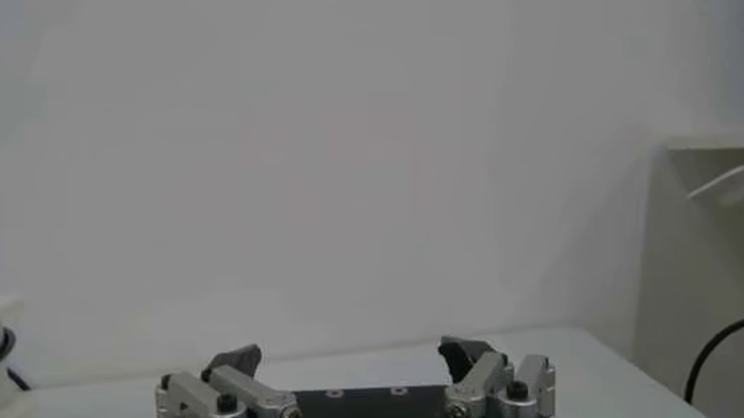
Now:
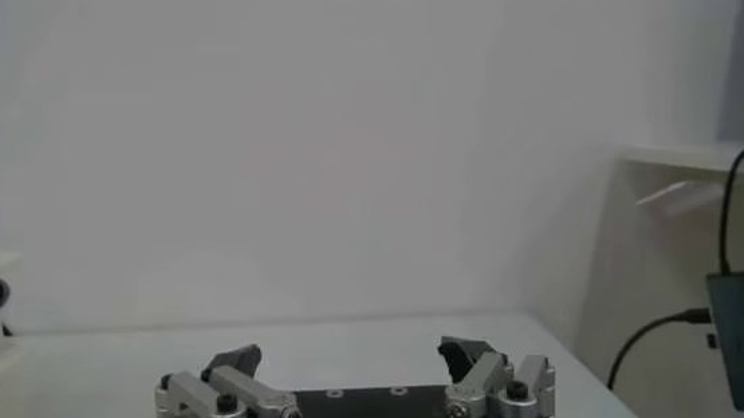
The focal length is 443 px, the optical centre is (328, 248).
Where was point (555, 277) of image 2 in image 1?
[604, 285]
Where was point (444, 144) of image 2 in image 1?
[469, 151]
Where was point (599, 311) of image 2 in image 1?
[658, 318]
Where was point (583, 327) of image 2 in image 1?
[641, 338]
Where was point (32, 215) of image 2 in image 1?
[46, 260]
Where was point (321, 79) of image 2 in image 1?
[333, 96]
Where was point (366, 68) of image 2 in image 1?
[380, 80]
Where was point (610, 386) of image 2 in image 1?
[688, 399]
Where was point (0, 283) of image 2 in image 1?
[5, 332]
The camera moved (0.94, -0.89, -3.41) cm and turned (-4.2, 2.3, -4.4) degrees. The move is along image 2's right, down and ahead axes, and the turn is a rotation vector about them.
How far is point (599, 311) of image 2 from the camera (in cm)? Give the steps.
Match in image 1: (658, 318)
Lens distortion: small
Without the rotation = (658, 318) rotated by (4.2, -2.3, 4.4) degrees = (623, 307)
Shift in x = 623 - 599 = 24 px
Pixels from centre = 623 - 328 = 295 px
Depth = (focal length * move right - pixels from centre * move ahead) / shift = (443 * 0.94 - 295 * (-3.41)) / 24 = (416.42 - (-1005.95)) / 24 = 1422.37 / 24 = 59.3 cm
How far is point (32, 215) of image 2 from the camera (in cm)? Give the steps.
Match in image 1: (46, 260)
Lens distortion: small
Without the rotation = (46, 260) rotated by (4.2, -2.3, 4.4) degrees = (21, 204)
Shift in x = 21 - 32 = -11 px
Pixels from centre = 21 - 328 = -307 px
Depth = (focal length * move right - pixels from centre * move ahead) / shift = (443 * 0.94 - (-307) * (-3.41)) / (-11) = (416.42 - 1046.87) / (-11) = -630.45 / (-11) = 57.3 cm
